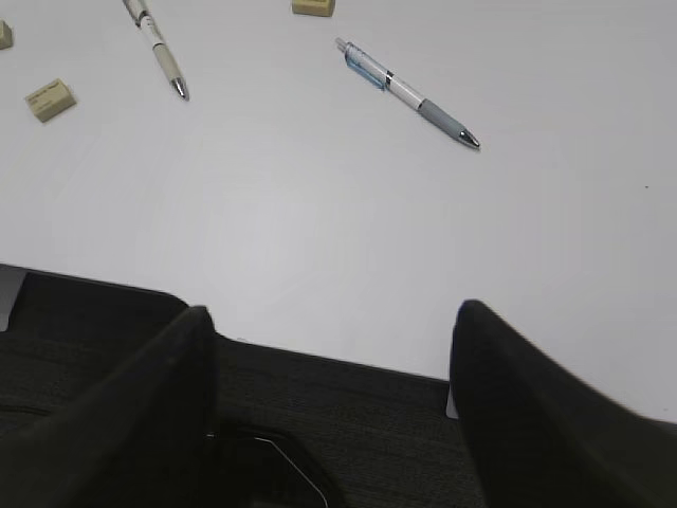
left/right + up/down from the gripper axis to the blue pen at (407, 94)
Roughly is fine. Right 62 millimetres and up 4 millimetres.
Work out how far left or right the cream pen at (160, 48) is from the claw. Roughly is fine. Left 137 millimetres.
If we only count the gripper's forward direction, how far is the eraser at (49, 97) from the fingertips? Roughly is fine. 332 millimetres.
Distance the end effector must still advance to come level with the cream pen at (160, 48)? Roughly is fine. 358 millimetres.
